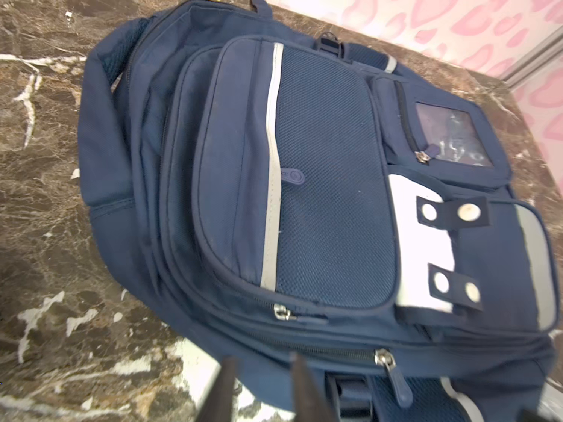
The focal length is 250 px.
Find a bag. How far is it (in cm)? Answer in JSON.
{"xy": [309, 218], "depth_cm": 18.4}
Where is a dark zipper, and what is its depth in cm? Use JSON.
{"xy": [422, 157], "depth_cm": 24.5}
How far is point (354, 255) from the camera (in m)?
0.186
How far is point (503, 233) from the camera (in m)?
0.234
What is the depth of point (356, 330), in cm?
17.2
